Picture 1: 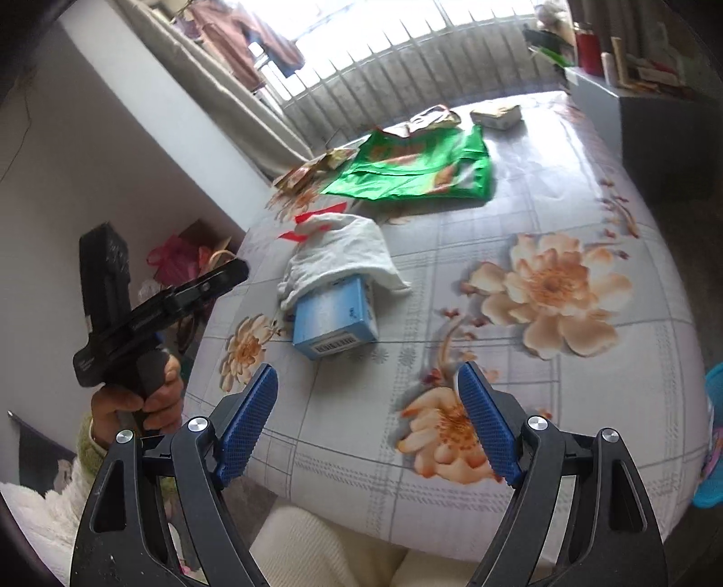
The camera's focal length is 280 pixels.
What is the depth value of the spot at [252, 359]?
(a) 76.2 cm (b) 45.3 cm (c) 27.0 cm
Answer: c
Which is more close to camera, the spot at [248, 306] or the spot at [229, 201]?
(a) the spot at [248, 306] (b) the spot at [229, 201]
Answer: a
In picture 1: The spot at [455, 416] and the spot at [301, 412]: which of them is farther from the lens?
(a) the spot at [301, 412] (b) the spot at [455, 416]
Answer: a
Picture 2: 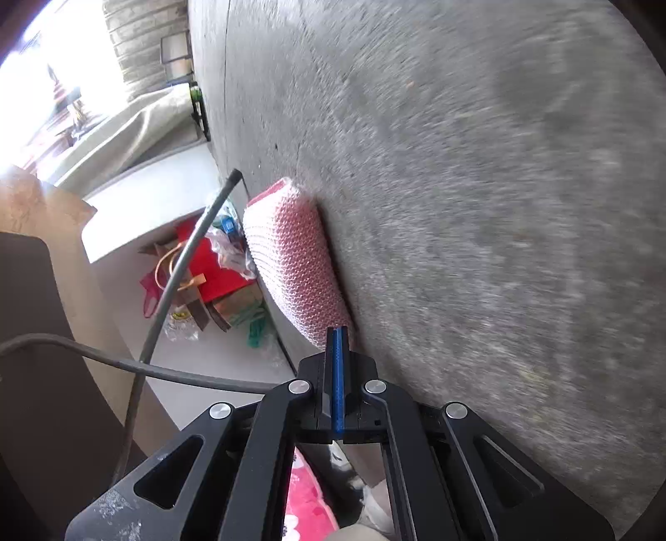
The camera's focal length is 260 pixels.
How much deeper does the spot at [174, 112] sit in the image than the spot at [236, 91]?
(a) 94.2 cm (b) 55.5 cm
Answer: b
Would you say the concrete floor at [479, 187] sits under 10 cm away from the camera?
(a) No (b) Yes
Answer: b
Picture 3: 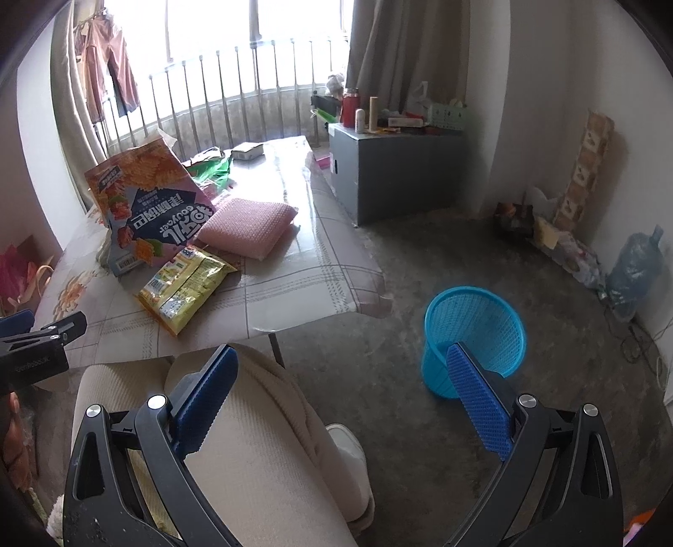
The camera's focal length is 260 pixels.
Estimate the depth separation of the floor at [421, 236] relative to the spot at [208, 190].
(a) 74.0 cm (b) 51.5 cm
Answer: a
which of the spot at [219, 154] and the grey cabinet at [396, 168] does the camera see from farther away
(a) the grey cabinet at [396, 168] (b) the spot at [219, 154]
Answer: a
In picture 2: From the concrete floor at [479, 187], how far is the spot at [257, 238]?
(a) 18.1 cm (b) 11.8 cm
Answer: b
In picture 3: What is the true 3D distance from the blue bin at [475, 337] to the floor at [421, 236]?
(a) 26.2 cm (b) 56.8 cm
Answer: b
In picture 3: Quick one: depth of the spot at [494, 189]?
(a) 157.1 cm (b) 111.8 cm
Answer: b
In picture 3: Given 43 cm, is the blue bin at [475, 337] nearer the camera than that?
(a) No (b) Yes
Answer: a
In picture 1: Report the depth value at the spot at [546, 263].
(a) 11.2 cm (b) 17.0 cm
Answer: b
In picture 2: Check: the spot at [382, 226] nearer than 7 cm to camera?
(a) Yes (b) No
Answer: b
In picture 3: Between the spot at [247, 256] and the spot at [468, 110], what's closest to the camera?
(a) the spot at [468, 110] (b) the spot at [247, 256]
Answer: b
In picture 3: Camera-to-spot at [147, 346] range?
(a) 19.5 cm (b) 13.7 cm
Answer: a
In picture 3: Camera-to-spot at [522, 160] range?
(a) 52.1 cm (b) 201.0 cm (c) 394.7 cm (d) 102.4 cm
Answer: d
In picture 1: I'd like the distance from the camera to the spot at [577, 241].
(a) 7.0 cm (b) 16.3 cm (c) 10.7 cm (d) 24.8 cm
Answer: b
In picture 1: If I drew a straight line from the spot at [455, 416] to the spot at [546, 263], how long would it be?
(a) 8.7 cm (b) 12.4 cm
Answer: b
